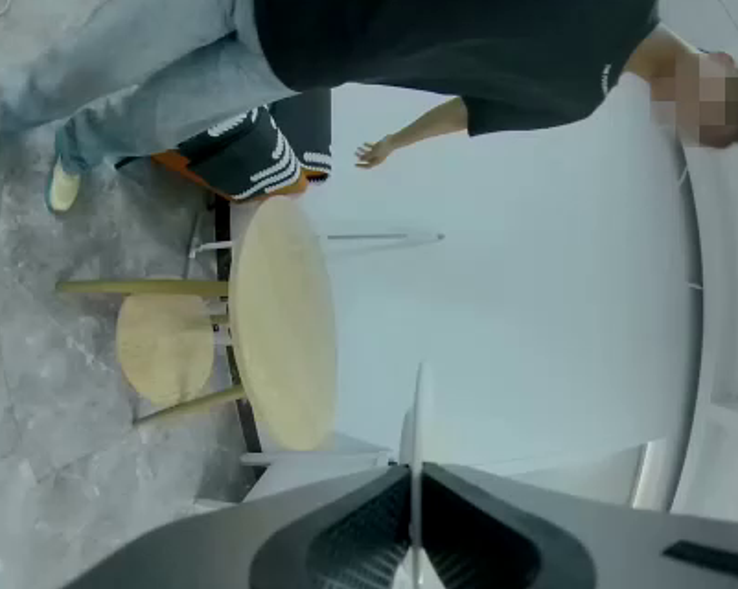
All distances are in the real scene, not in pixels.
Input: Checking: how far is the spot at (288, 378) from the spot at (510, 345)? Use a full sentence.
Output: Between the spot at (288, 378) and the spot at (510, 345), the distance is 1.013 meters.
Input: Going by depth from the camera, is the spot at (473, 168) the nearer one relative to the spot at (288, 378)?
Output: No.
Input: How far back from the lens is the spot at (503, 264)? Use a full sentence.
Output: The distance between the lens and the spot at (503, 264) is 1.146 meters.
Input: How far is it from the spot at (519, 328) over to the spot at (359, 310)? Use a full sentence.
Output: The spot at (519, 328) and the spot at (359, 310) sit about 0.732 meters from each other.
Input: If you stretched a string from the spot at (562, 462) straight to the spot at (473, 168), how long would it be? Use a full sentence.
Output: Taking depth into account, the spot at (562, 462) and the spot at (473, 168) are 1.564 meters apart.
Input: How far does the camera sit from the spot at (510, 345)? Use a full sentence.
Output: The camera depth at the spot at (510, 345) is 1.132 meters.
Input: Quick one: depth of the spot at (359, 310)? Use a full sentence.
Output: The spot at (359, 310) sits 1.233 meters from the camera.
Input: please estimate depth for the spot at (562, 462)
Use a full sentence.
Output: Measured from the camera, the spot at (562, 462) is 1.067 meters away.
